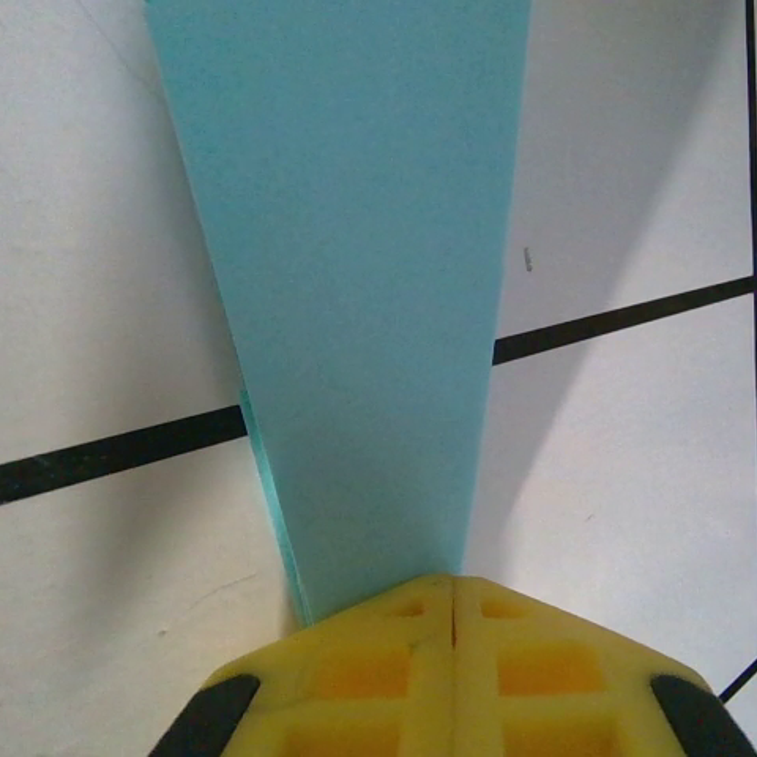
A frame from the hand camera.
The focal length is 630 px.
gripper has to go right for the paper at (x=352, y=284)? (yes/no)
No.

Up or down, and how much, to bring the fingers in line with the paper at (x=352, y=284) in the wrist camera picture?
Up 4.8 cm.

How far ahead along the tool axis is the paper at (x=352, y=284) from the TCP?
About 0.7 cm.

